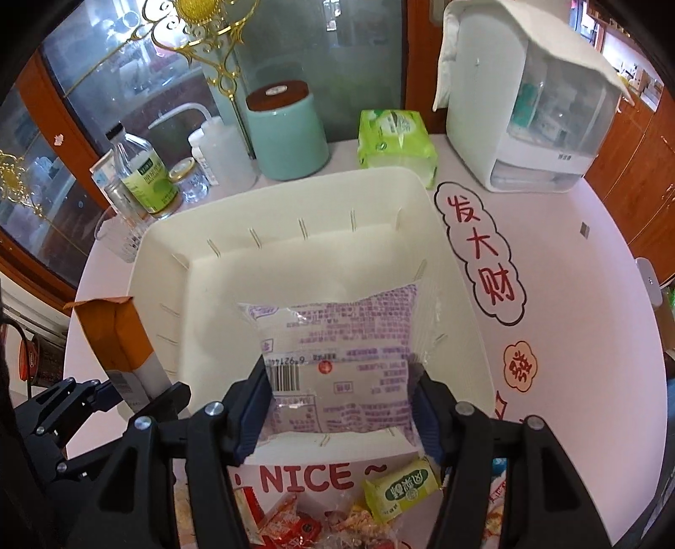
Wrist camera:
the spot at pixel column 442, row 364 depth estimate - 9 inches.
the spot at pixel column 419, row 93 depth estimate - 13 inches.
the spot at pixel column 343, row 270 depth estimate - 11 inches.
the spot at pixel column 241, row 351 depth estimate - 10 inches.
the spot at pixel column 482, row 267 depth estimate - 11 inches.
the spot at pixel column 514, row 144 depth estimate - 9 inches.
